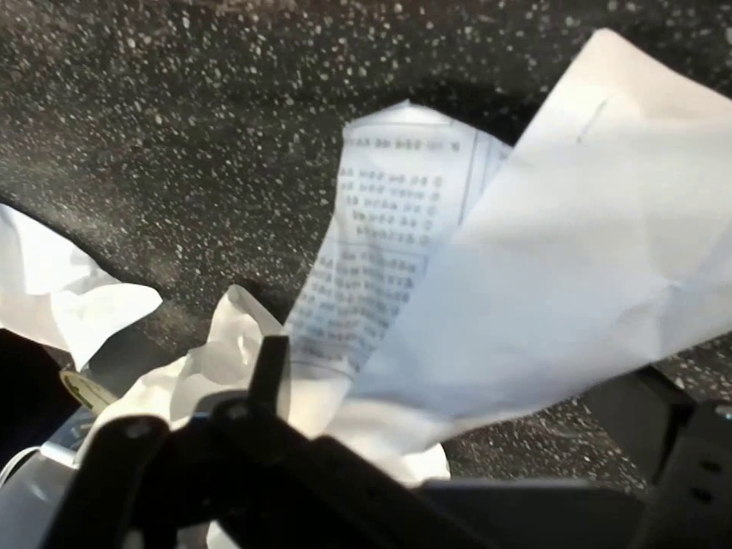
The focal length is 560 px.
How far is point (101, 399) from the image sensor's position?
0.390m

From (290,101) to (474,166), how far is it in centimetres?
8.1

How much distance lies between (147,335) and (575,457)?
0.288 m

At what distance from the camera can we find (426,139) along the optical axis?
0.143 m

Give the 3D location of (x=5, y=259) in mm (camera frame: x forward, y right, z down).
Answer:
(329, -219, -9)

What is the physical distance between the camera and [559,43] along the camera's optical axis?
0.143m

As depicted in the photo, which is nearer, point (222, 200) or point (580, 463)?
point (222, 200)

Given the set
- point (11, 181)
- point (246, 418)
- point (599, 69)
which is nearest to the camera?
point (246, 418)

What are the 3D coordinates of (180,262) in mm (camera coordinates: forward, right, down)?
(303, -102, -6)

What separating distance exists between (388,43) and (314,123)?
4.2 centimetres

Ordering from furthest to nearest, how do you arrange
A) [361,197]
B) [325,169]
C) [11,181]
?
[11,181]
[325,169]
[361,197]

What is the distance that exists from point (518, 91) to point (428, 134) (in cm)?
3.2

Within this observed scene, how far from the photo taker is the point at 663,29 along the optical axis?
132 mm

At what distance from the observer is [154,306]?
33.9cm

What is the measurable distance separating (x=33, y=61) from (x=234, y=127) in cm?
10.2

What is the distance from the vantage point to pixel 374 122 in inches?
5.87

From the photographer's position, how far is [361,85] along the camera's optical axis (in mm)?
175

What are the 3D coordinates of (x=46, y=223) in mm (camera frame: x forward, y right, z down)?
(342, -201, -32)

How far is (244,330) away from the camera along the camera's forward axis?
27.6 centimetres

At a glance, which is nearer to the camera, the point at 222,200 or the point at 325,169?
the point at 325,169

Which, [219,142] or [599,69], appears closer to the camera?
[599,69]

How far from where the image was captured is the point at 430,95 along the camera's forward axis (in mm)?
168

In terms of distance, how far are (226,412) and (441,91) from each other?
11.1 centimetres
